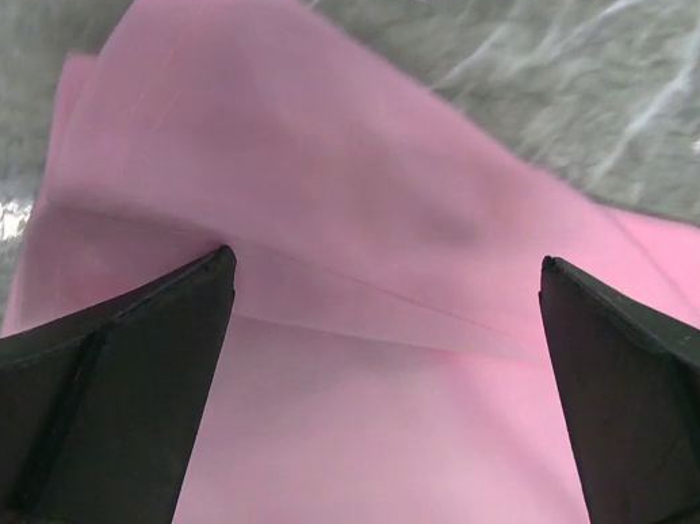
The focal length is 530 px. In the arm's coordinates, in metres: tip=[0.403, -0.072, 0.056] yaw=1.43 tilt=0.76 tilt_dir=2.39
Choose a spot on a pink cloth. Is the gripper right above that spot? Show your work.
Pink cloth: at (383, 391)
Spot straight below the gripper: (333, 223)
Error right in the picture ≈ 0.022 m
Error up in the picture ≈ -0.079 m
Picture right, in the arm's axes = (cos(yaw), sin(yaw)) = (cos(1.43), sin(1.43)) = (0.140, 0.990)
Picture up, in the arm's axes = (-sin(yaw), cos(yaw)) = (-0.990, 0.140)
Move = error right * picture right + error up * picture up = 0.022 * (0.140, 0.990) + (-0.079) * (-0.990, 0.140) = (0.081, 0.011) m
Target = tip + move = (0.403, -0.072) + (0.081, 0.011) = (0.484, -0.061) m
Distance to move = sqrt(0.081^2 + 0.011^2) = 0.082 m
Lined up (within 0.02 m)? 0.082 >= 0.02, so no
